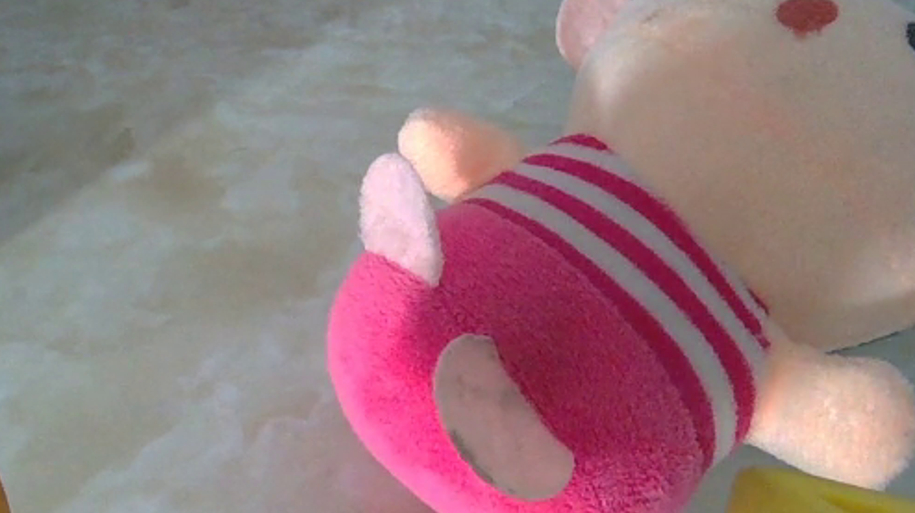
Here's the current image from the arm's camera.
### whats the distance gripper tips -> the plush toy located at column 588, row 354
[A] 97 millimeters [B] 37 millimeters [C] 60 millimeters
C

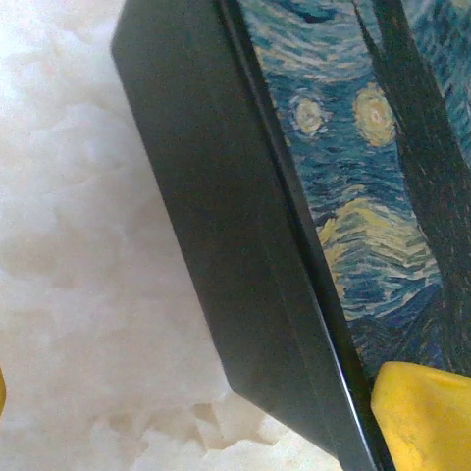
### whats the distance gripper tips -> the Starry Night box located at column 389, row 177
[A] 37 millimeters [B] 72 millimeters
B

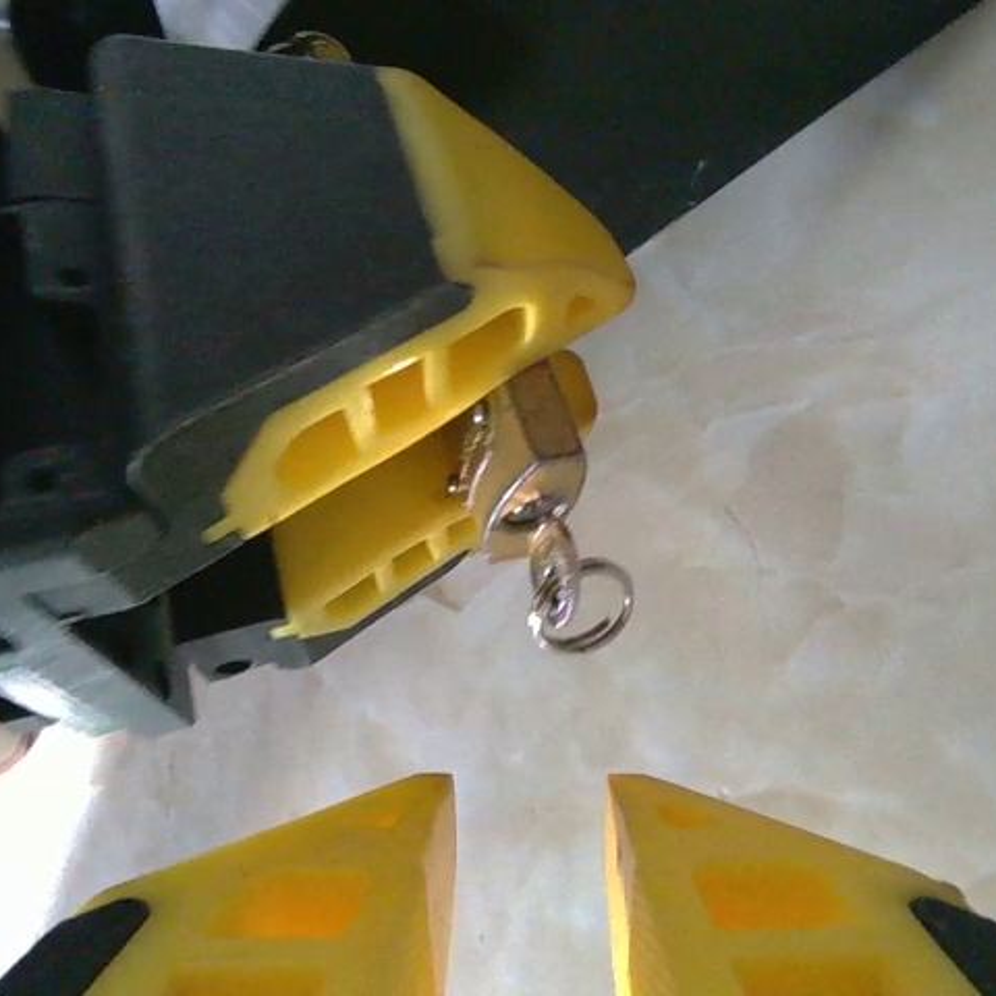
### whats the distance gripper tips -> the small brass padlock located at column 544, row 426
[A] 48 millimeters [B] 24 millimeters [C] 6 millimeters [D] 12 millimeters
A

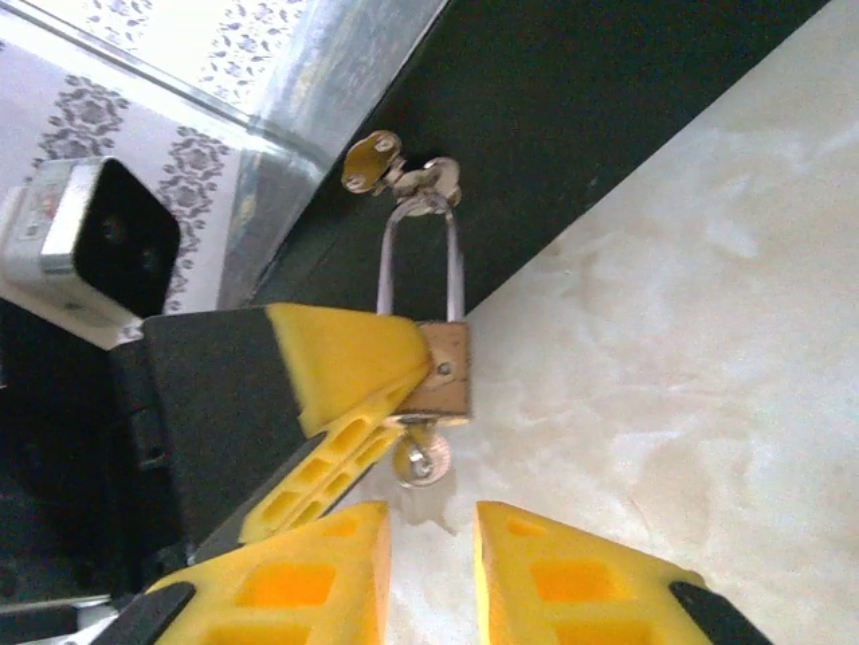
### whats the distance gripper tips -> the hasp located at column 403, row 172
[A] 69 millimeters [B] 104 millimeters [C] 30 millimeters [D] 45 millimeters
B

